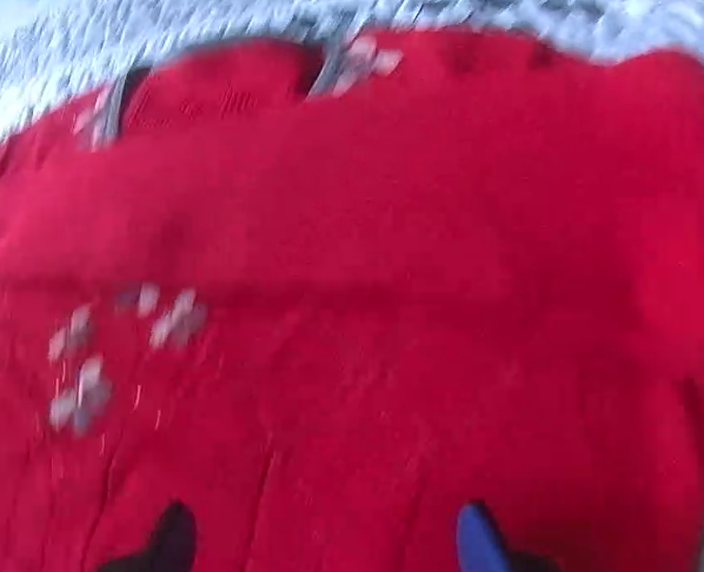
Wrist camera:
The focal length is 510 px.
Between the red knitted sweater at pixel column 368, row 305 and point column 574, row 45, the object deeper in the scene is point column 574, row 45.
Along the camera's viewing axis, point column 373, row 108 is 22.6 cm out.
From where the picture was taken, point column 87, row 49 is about 36.9 cm away.
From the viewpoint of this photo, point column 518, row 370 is 15.0 cm away.
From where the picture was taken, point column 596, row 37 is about 22.8 cm away.
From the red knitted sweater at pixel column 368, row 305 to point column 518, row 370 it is 5.6 cm.
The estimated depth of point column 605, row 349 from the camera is 14.5 cm.
